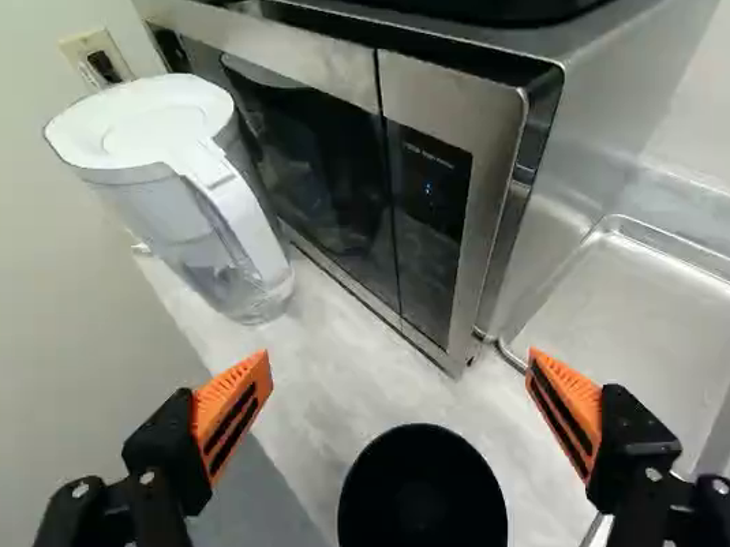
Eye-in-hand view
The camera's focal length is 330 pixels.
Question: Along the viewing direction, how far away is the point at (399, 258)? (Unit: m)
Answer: 0.289

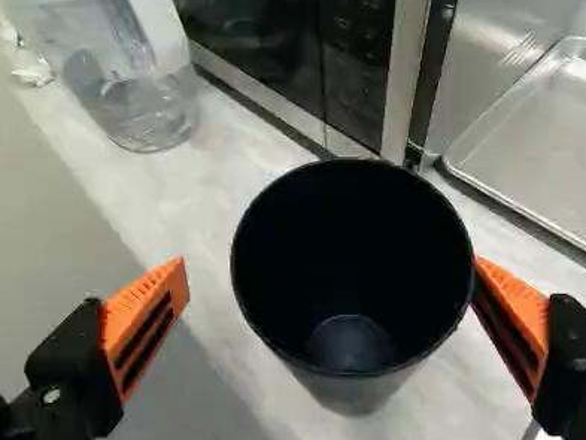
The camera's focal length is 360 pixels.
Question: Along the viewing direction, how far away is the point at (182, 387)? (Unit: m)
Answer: 0.284

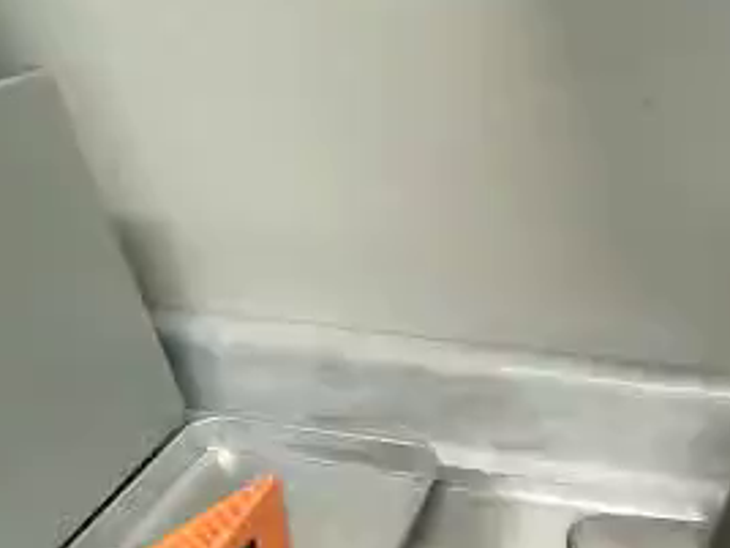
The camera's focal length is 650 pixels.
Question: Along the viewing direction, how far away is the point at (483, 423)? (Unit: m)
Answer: 0.542

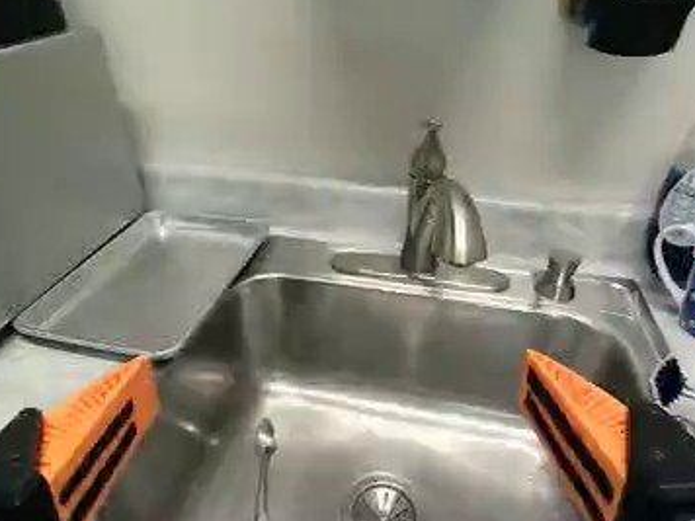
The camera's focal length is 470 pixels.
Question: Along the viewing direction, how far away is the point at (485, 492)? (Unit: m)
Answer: 0.625

